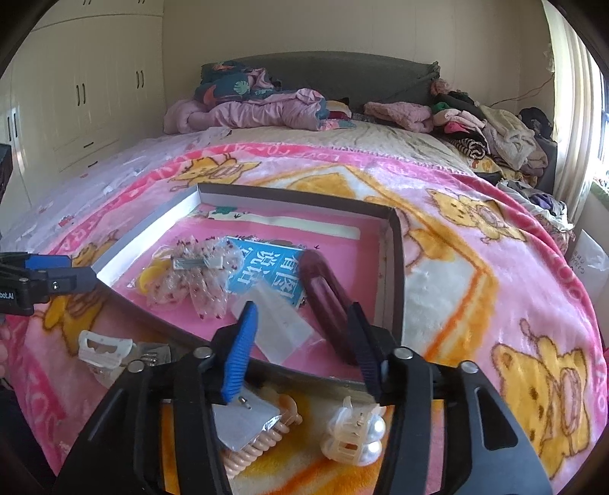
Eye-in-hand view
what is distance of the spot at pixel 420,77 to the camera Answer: 1300 mm from the camera.
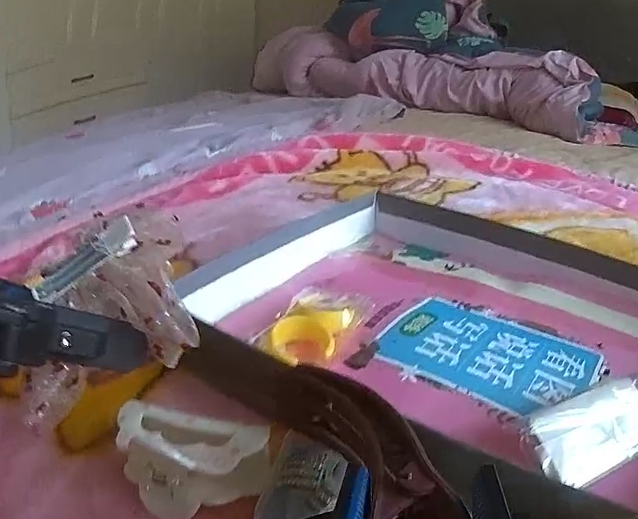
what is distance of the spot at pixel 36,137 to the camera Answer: 1999 mm from the camera.
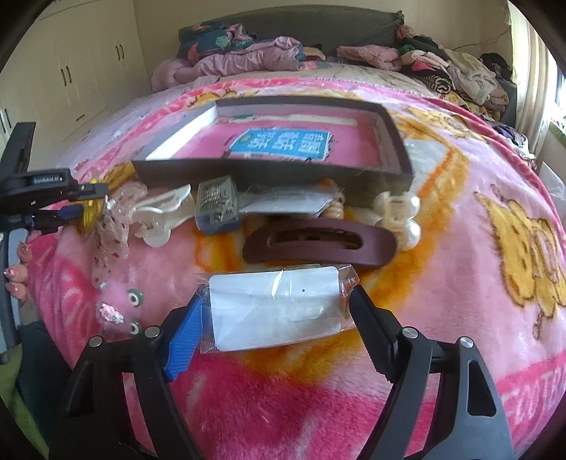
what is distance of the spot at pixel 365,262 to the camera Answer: 122 mm from the camera.
